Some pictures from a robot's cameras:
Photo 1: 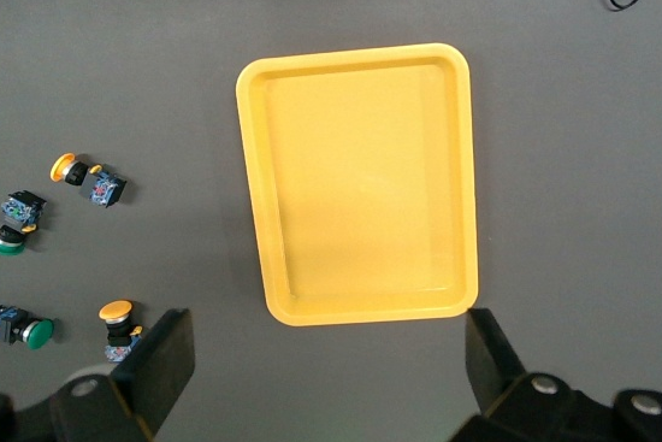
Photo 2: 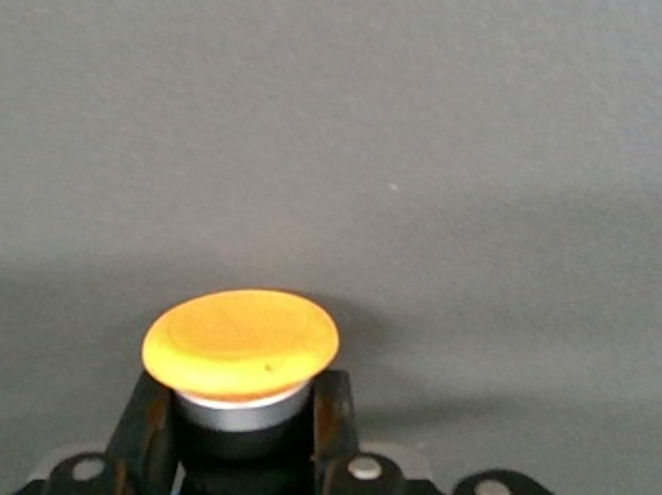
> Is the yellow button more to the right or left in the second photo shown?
Left.
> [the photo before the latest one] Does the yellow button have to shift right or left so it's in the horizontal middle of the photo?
Right.
